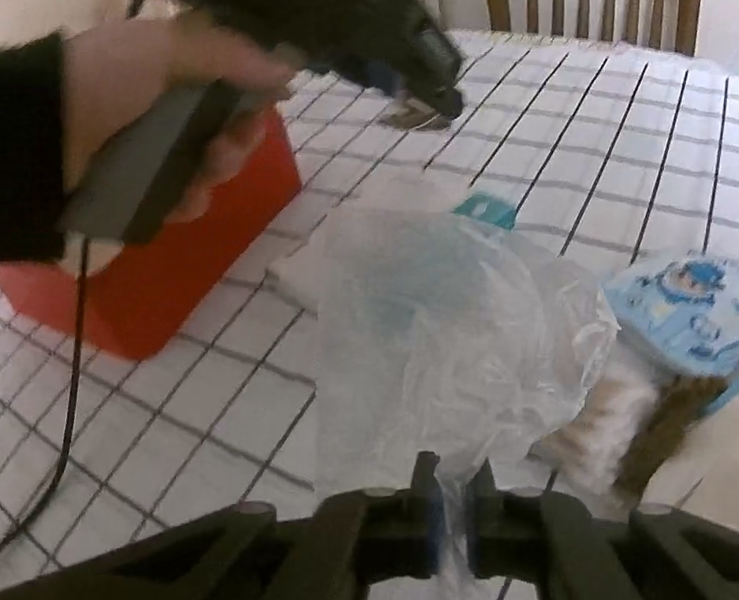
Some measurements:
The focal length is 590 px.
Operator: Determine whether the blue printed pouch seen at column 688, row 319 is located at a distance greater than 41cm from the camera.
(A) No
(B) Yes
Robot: A
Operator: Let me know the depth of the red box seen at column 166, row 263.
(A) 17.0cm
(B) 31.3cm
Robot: B
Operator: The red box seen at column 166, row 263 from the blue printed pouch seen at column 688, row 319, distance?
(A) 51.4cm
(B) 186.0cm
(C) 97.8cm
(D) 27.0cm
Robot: D
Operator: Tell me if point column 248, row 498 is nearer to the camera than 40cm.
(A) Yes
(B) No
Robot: A
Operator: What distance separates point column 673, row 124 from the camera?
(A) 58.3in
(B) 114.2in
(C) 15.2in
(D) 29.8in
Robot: C
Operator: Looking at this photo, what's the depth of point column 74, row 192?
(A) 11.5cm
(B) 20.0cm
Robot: B
